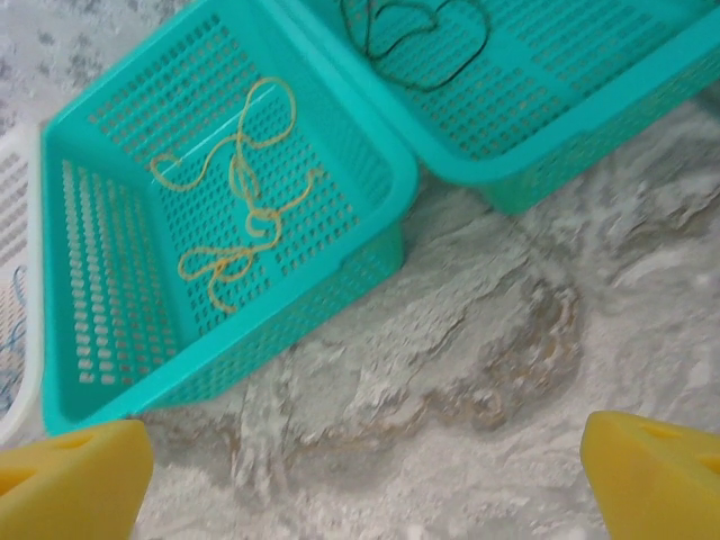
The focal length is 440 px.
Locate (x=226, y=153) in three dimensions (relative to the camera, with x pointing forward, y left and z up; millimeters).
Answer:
(460, 142, 123)

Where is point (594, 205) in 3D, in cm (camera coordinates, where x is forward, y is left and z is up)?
(28.6, -15.3, 4.3)

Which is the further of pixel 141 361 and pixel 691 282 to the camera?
pixel 141 361

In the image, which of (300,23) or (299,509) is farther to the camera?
(300,23)

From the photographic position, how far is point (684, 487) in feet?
0.217

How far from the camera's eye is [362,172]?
318 mm

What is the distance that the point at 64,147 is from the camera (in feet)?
1.409

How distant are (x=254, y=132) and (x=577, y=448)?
400 mm

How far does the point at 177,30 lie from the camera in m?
0.415

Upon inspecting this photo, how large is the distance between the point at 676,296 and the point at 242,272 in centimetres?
31.1

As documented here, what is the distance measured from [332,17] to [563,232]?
30.8 cm

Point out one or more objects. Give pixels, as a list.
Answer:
- teal basket (377, 241)

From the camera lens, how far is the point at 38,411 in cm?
27.4

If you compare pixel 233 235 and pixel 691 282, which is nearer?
pixel 691 282

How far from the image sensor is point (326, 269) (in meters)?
0.220

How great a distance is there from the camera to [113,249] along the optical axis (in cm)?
38.4

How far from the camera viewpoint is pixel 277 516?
284 millimetres

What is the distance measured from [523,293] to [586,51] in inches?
8.03
